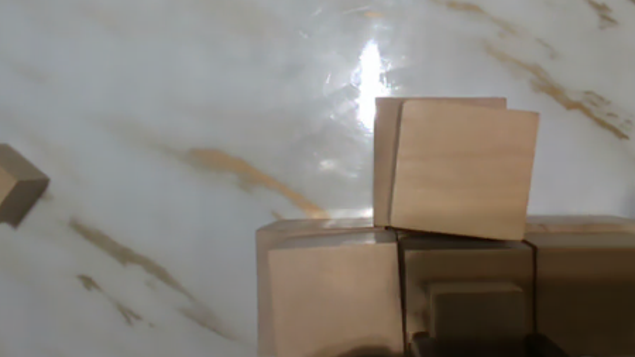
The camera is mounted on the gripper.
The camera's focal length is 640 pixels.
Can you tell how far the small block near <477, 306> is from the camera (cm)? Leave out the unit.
17.5
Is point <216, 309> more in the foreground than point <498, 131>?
no
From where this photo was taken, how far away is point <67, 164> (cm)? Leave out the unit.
35.8
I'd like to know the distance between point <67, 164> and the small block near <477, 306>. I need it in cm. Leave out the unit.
25.9
